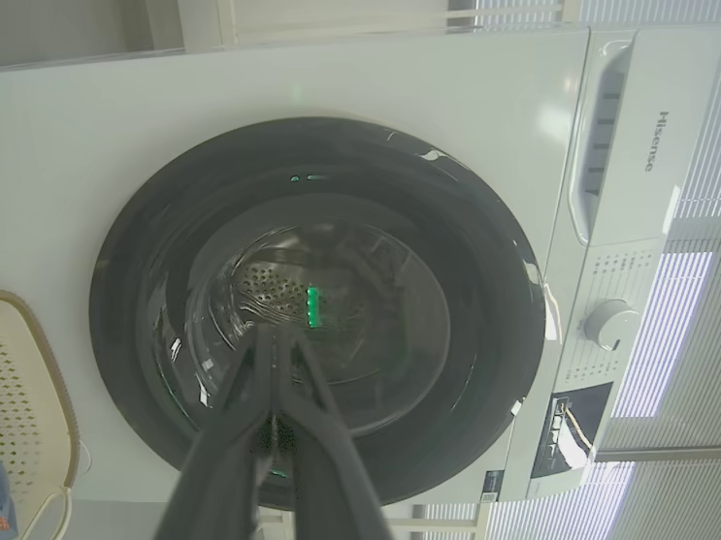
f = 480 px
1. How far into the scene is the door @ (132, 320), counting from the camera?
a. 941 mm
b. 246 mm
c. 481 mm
c.
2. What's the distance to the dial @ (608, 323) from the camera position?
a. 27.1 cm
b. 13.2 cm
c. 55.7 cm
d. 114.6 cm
c.
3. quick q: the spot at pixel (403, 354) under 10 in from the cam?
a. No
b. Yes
a.
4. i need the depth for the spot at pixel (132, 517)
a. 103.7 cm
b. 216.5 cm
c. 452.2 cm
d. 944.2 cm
a.
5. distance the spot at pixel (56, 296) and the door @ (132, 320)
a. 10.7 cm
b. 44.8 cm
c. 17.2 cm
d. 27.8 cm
a.
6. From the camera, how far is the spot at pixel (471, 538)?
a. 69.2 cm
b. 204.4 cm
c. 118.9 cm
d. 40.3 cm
b.
